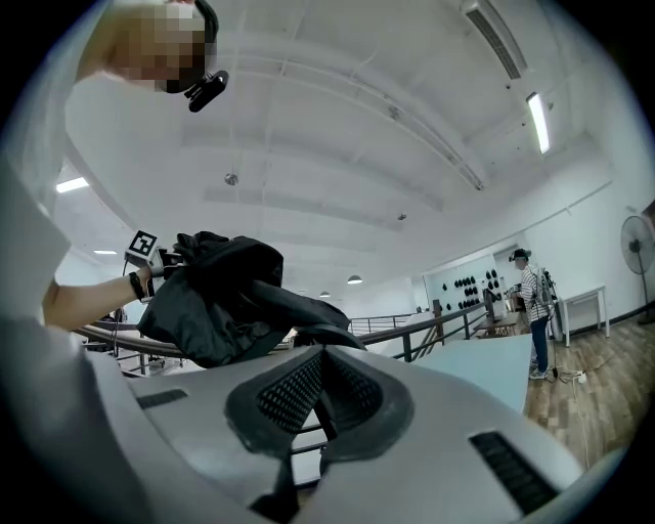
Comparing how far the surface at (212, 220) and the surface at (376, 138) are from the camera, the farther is the surface at (212, 220).
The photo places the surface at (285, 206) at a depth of 3.25 meters.
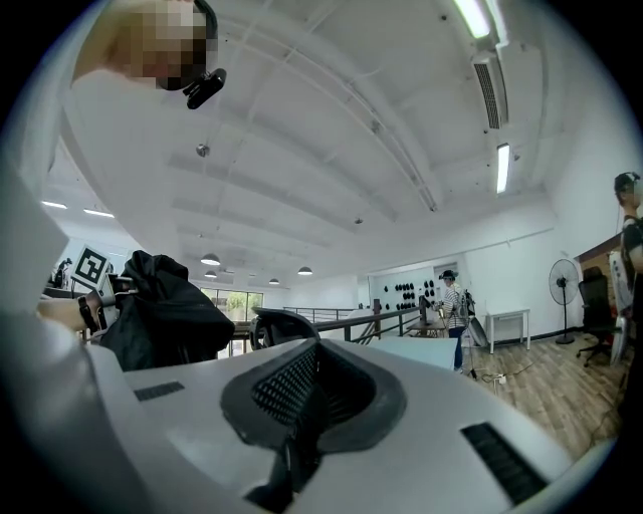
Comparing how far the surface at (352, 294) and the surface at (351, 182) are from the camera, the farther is the surface at (352, 294).
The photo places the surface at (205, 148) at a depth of 1.27 meters.
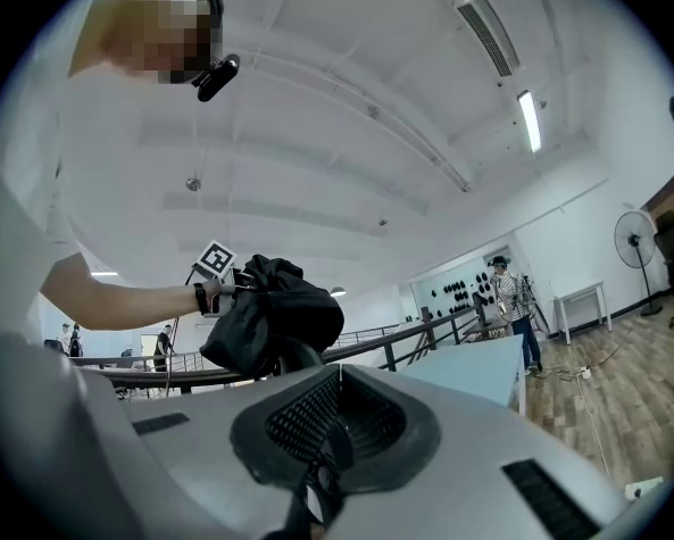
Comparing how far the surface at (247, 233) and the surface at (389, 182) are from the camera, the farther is the surface at (247, 233).
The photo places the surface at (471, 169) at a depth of 2.51 meters.
